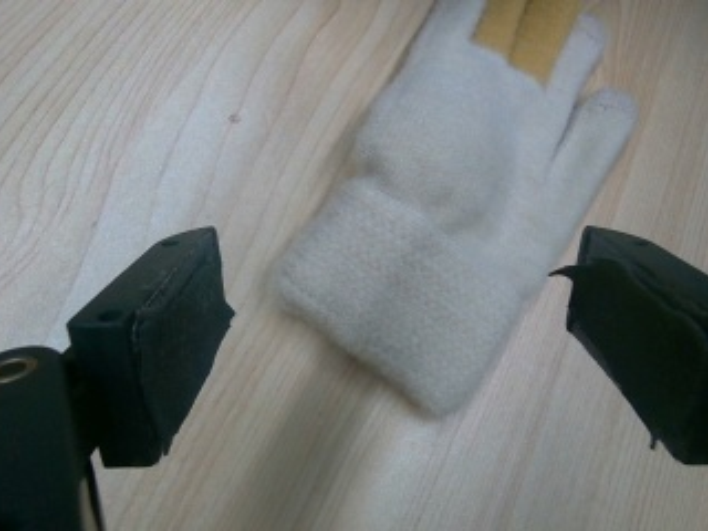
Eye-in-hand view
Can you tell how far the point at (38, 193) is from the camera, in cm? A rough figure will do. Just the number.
16

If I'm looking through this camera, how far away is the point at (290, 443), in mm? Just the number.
152

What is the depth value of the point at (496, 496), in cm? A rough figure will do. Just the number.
16

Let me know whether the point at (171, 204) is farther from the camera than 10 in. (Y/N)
N

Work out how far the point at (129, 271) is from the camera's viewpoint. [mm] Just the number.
86

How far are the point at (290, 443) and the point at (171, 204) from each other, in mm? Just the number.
91

